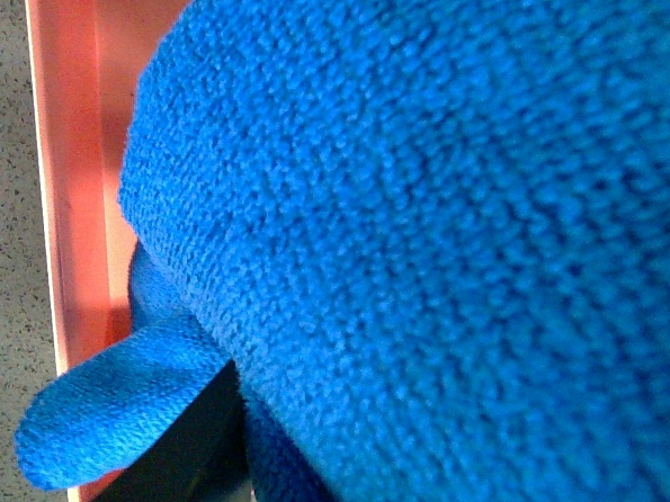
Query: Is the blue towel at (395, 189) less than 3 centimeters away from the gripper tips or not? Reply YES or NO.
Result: NO.
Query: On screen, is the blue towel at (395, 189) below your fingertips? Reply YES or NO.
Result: NO.
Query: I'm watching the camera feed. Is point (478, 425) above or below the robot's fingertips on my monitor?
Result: Below.
